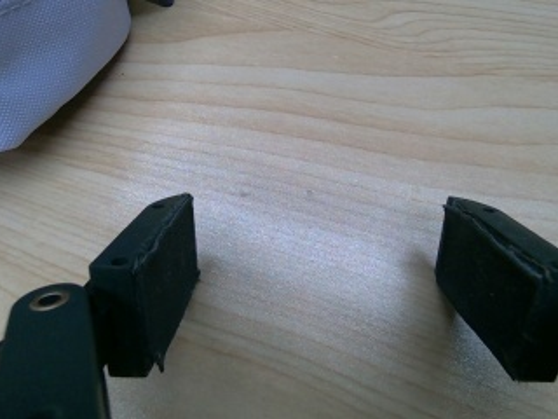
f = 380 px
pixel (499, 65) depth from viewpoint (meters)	0.14
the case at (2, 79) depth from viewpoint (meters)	0.10
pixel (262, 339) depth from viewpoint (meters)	0.10
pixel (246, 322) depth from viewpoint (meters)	0.10
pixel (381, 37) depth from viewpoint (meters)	0.15
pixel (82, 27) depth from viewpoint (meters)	0.12
